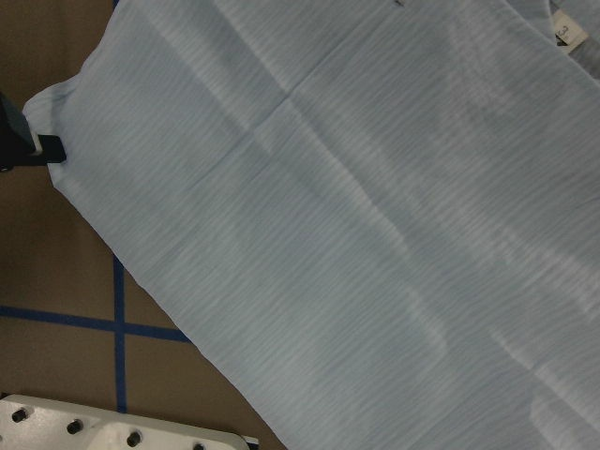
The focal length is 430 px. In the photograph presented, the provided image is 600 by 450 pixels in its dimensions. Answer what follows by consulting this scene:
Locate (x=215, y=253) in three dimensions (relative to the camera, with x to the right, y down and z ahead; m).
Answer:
(-0.069, 0.024, 0.346)

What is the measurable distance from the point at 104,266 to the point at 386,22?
0.294 metres

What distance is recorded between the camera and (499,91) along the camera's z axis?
0.287 meters

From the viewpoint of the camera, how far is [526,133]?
0.287 meters

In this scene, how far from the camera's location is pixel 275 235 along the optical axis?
0.333 meters

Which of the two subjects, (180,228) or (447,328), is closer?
(447,328)

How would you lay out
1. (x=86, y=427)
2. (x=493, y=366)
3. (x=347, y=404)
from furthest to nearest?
(x=86, y=427) → (x=347, y=404) → (x=493, y=366)

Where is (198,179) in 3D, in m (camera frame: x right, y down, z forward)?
(-0.081, -0.035, 0.341)

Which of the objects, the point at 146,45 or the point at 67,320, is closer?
the point at 146,45

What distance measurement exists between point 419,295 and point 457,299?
2.6 centimetres

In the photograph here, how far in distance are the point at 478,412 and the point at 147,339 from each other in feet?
0.876

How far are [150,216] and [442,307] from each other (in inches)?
9.34

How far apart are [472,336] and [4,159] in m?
0.341

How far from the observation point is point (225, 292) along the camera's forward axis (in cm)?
34.8

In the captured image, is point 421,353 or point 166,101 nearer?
point 421,353

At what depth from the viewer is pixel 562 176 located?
28.5 centimetres

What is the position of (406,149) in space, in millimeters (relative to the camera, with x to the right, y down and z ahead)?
(74, -52, 304)

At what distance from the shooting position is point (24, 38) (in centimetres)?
36.1

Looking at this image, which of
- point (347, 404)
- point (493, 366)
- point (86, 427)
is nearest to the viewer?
point (493, 366)

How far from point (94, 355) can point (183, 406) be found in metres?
0.092

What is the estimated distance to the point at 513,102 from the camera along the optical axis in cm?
28.6

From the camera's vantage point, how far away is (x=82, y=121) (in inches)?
14.03

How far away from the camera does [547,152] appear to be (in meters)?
0.285
